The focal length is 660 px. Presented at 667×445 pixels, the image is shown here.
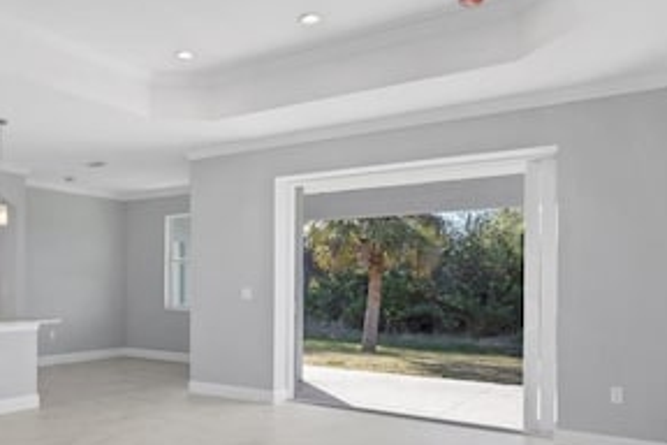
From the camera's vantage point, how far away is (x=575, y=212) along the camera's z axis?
539cm

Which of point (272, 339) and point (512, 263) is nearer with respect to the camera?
point (272, 339)

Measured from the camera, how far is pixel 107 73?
529 cm

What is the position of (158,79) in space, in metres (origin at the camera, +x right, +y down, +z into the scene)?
(-1.54, -1.23, 5.69)

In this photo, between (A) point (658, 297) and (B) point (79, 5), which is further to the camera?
(A) point (658, 297)

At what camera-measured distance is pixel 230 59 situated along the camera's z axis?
5332 mm

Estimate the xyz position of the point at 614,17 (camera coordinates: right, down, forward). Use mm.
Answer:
(1491, -1101, 4082)

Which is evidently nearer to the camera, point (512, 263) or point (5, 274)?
point (5, 274)

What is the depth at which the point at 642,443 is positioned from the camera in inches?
198

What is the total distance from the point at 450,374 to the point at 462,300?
7.86 feet

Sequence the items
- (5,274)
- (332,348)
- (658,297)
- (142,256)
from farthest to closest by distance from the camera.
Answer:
1. (332,348)
2. (142,256)
3. (5,274)
4. (658,297)

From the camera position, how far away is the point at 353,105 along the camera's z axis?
5598 millimetres

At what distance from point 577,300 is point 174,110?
3600mm

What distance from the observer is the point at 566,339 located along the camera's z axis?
5361mm

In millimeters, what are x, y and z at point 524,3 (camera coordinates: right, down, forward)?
(1132, -1334, 4522)

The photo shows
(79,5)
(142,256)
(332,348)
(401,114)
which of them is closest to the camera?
(79,5)

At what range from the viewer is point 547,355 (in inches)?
218

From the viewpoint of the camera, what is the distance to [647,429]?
505 cm

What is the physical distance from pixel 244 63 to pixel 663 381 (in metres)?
3.88

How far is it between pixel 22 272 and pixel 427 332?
744 centimetres

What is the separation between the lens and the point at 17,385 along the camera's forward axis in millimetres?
5782

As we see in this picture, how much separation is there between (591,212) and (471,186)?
362cm

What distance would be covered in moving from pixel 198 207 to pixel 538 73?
12.3 ft
